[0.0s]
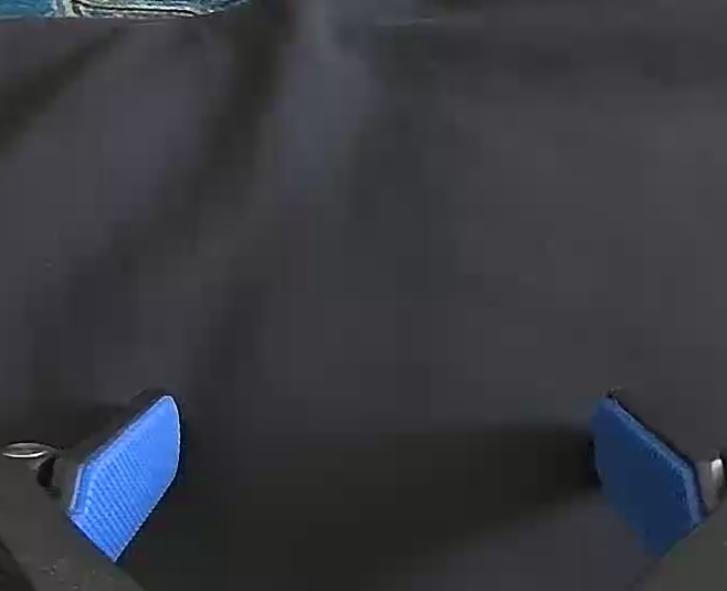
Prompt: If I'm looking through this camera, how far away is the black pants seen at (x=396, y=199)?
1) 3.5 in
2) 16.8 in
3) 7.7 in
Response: 3

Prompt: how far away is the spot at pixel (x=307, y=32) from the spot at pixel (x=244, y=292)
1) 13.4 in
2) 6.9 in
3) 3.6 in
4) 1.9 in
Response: 3

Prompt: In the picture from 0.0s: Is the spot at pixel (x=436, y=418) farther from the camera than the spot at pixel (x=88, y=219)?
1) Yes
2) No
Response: 2

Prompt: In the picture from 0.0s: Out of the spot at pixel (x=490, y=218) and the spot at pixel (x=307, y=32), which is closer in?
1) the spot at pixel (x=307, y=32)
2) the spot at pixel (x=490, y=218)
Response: 2

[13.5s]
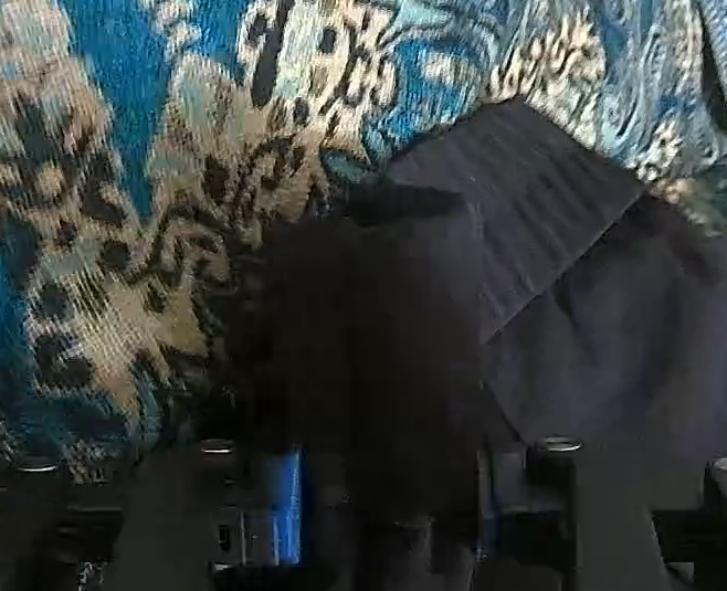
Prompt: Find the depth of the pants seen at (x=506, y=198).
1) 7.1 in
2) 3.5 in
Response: 1

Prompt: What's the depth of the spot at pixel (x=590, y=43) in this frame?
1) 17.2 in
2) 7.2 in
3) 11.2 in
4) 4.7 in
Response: 3

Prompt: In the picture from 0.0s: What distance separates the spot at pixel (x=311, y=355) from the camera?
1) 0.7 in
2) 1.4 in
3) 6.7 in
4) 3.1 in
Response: 3

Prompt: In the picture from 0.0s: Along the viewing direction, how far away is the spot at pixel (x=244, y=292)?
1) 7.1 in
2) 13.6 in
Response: 1

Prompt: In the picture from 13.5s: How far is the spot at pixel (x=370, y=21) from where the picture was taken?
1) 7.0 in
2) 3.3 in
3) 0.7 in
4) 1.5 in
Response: 1

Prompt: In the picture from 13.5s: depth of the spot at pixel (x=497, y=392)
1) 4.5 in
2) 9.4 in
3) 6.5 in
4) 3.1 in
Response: 3

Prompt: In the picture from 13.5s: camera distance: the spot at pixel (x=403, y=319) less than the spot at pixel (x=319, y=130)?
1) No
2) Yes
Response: 2

